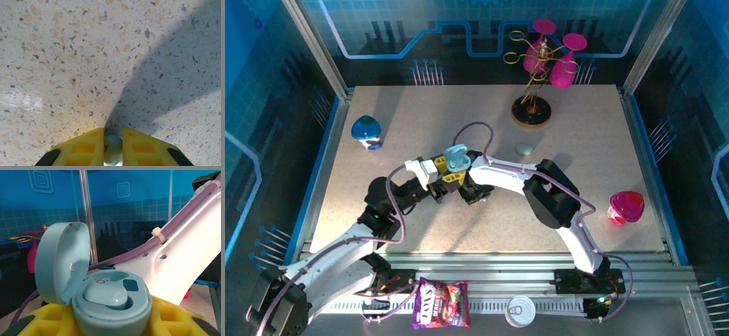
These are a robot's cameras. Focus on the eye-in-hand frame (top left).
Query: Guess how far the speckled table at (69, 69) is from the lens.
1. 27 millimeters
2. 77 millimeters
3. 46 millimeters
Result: 2
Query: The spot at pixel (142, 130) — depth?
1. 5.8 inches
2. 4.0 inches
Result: 2
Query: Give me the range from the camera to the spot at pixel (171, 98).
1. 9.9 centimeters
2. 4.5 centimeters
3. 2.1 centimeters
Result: 1
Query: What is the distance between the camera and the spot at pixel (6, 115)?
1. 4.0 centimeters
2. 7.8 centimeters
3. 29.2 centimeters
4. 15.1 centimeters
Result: 2
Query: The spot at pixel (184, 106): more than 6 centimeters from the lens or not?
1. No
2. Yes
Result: 2
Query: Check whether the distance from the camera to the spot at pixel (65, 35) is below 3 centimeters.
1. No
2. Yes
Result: 1
